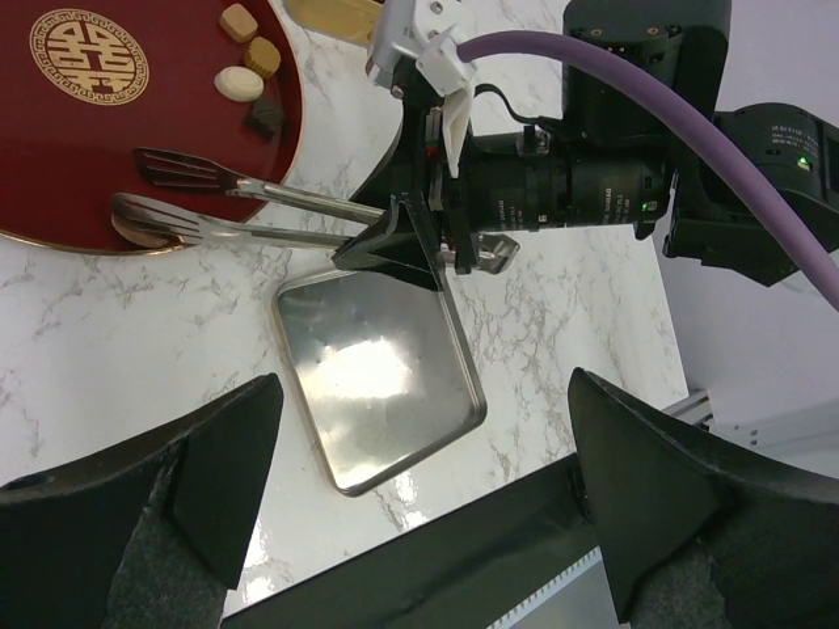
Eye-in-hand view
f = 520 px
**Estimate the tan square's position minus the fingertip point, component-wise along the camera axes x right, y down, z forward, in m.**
(-0.155, -0.265, 0.276)

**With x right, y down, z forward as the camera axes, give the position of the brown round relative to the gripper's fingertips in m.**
(-0.133, -0.236, 0.276)

